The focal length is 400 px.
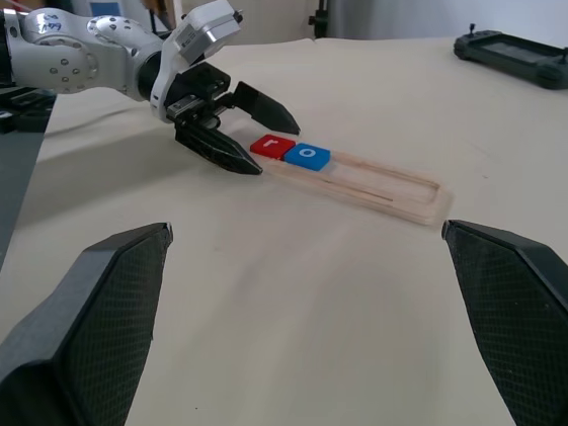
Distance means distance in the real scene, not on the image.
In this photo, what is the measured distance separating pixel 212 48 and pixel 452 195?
0.213 metres

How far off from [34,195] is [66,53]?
0.383ft

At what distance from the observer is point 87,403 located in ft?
0.199

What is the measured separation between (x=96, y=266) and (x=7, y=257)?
9.25 inches

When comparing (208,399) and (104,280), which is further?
(208,399)

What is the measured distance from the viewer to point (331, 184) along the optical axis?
318mm

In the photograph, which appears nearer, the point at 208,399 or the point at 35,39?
the point at 208,399

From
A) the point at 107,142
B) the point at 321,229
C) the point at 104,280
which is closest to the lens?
the point at 104,280

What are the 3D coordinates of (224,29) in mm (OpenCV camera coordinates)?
(-43, -134, 291)

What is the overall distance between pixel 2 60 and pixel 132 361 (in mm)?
332

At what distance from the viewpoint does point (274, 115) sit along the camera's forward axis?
38.2 centimetres

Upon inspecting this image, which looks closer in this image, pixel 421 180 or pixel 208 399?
pixel 208 399

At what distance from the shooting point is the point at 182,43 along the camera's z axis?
30.1 centimetres

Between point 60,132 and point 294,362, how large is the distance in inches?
14.19

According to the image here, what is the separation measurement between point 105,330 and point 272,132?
1.128ft

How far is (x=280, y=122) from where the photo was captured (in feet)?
1.261

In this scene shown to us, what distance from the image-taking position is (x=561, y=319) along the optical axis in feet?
0.199

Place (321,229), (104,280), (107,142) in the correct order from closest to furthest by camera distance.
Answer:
(104,280) → (321,229) → (107,142)

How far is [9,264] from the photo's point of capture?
0.249 meters

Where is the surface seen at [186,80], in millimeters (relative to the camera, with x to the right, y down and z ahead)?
(-82, -112, 337)

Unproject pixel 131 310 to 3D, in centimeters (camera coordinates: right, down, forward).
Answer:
(-2.9, 1.8, 7.5)

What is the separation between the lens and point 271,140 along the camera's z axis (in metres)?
0.368

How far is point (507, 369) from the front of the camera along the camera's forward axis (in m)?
0.074
